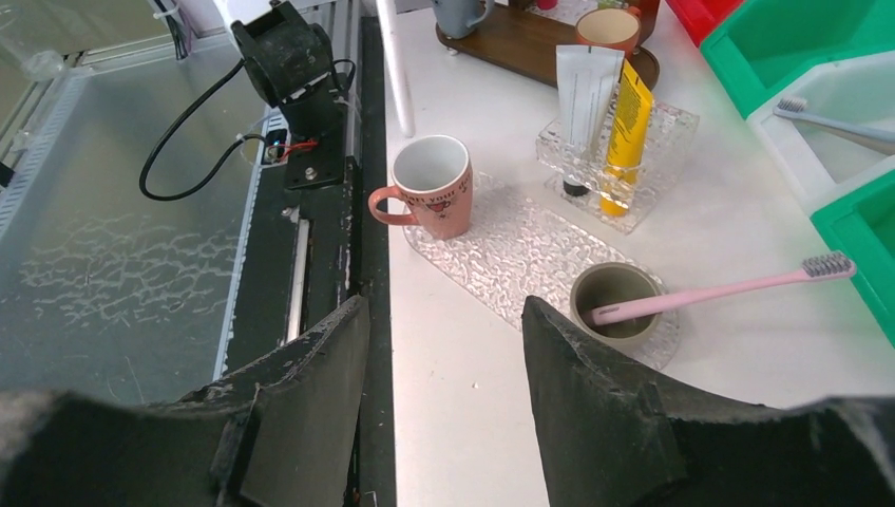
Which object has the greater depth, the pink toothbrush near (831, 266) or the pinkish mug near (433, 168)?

The pinkish mug.

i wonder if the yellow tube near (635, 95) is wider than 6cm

No

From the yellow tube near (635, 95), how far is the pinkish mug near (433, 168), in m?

Around 0.181m, point to point.

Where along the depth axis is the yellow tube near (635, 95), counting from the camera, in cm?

Somewhere near 32.6cm.

